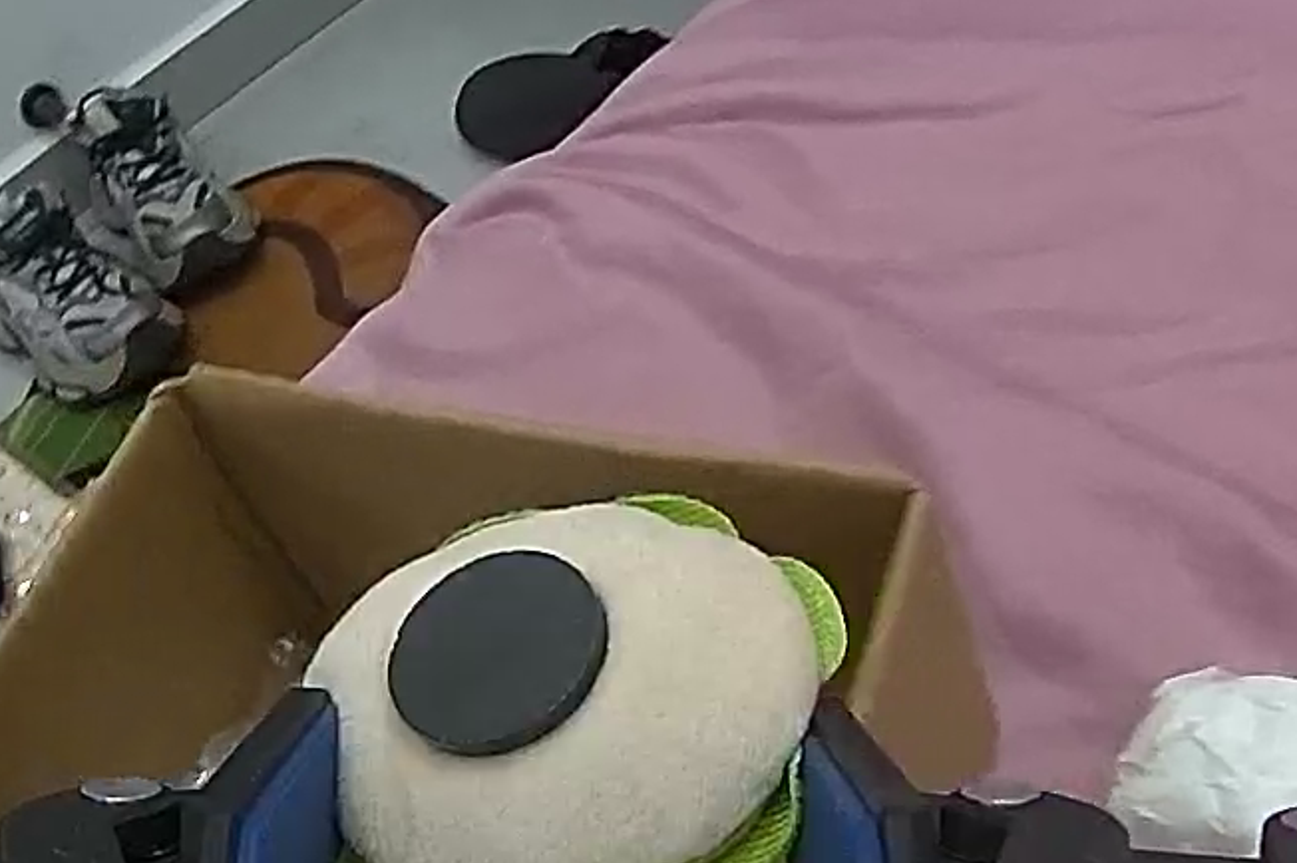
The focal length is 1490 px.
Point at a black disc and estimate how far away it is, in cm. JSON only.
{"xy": [555, 694], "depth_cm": 13.3}
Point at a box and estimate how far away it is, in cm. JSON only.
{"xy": [203, 527], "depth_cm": 29.7}
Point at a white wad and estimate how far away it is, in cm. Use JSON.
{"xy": [1242, 746], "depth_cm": 24.5}
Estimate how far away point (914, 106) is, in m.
0.438
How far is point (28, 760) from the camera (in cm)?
25.8
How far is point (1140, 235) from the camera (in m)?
0.377
